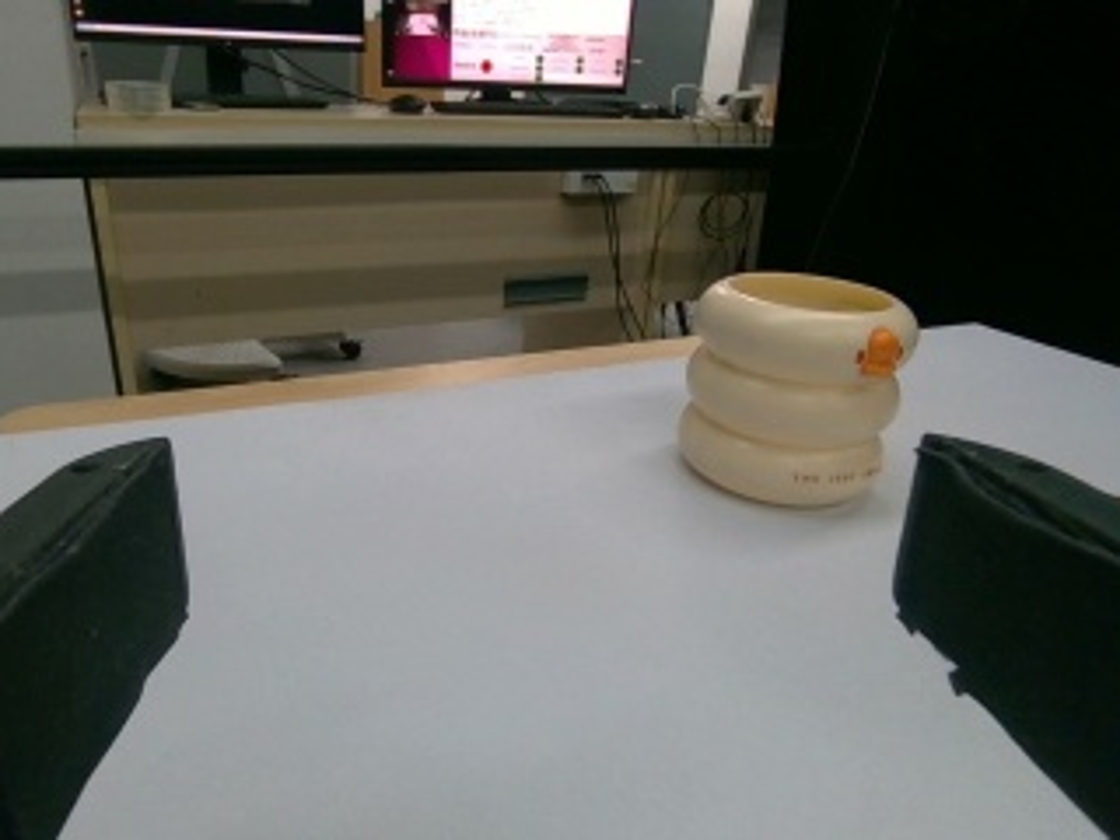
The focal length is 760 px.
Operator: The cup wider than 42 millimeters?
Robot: Yes.
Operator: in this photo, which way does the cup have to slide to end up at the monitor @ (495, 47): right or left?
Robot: left
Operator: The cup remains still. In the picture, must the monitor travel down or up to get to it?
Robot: down
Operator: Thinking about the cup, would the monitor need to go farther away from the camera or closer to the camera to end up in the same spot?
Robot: closer
